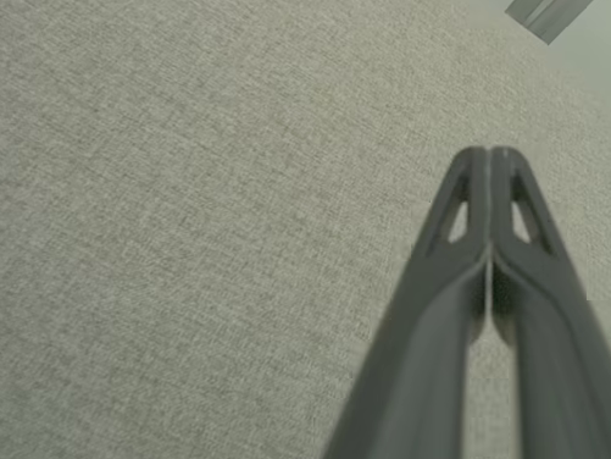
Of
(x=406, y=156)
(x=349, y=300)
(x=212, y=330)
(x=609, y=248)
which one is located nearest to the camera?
(x=212, y=330)

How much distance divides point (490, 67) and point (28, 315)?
0.276 meters

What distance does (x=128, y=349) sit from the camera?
0.625 ft

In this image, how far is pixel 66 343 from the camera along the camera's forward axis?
0.186 meters

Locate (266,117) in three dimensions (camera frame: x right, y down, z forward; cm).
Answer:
(-1.6, -4.5, 24.9)

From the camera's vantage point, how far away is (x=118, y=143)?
21.8 cm

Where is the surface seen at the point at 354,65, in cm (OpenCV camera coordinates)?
(2.2, -8.0, 28.9)

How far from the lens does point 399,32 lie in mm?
323

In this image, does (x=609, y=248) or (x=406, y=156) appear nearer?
(x=406, y=156)

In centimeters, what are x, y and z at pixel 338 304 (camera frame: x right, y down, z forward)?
(1.2, 2.6, 22.0)

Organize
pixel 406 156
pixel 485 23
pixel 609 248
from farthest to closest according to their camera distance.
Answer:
pixel 485 23, pixel 609 248, pixel 406 156

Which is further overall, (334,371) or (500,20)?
(500,20)

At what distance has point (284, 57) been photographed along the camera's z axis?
10.66 inches

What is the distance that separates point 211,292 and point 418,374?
147mm

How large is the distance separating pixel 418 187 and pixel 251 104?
0.079 m

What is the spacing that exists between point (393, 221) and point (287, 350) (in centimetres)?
7.1

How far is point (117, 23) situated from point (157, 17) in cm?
1.7

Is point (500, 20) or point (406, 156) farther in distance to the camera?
point (500, 20)

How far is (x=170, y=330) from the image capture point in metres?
0.196

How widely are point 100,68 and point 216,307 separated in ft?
0.316

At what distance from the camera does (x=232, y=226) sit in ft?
0.719

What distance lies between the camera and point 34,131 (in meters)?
0.209

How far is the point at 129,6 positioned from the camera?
250mm
